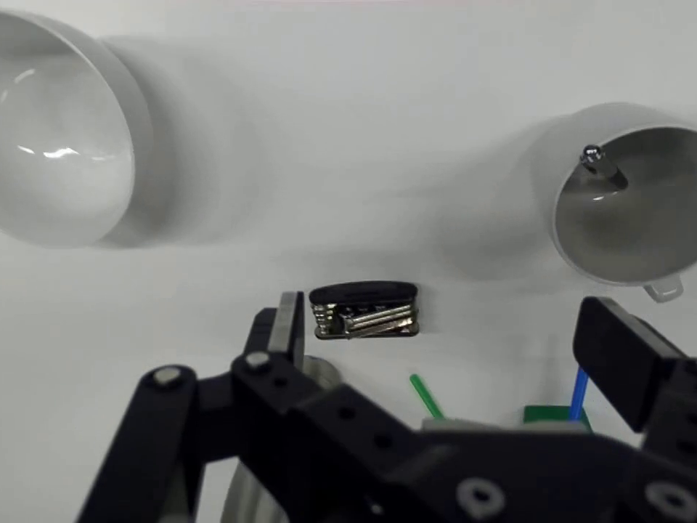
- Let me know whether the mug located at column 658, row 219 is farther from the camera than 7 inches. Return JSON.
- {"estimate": true}
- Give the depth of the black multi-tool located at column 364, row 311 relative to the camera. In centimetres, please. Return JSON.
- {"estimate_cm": 40.3}
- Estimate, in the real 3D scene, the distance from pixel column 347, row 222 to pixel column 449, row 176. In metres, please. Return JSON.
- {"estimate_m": 0.086}
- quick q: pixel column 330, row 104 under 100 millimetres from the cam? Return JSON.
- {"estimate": false}
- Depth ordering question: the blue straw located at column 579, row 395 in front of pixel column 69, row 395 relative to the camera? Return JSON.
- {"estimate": true}
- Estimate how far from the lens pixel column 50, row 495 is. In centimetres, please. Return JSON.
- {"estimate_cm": 63.5}
